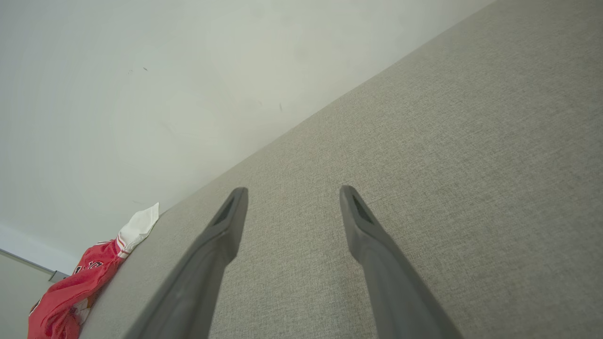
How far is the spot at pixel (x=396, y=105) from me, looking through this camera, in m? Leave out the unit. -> 0.265
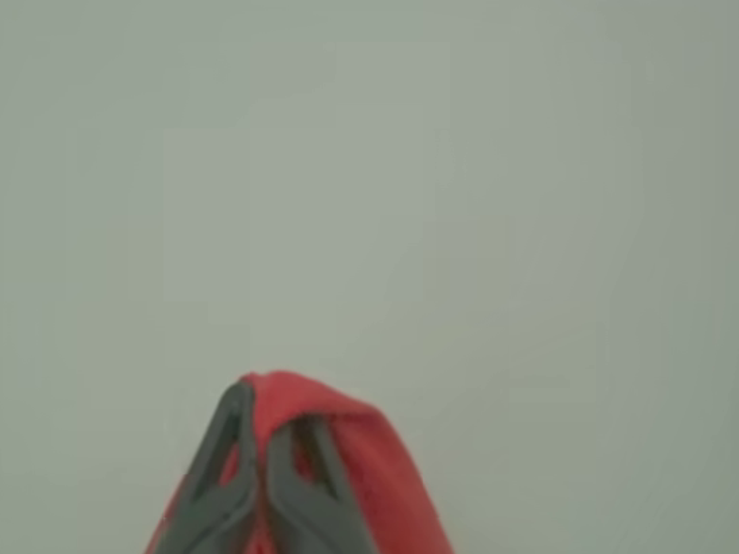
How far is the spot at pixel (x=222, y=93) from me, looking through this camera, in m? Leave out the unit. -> 0.376
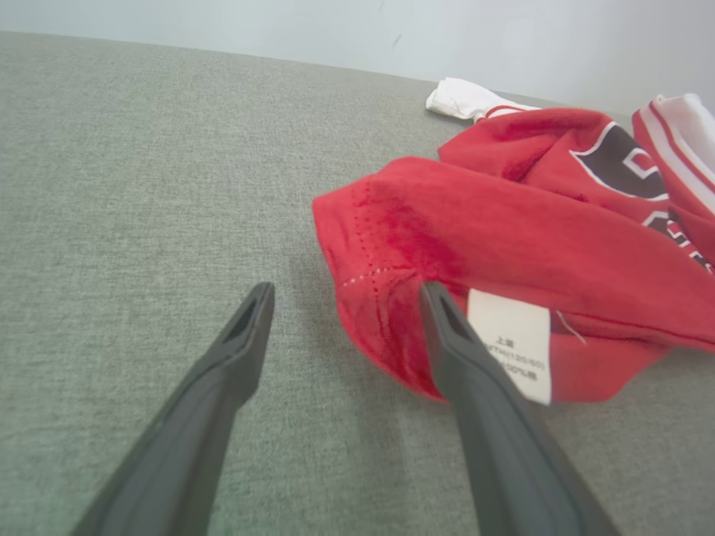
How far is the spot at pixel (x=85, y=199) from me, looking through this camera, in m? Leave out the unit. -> 0.144
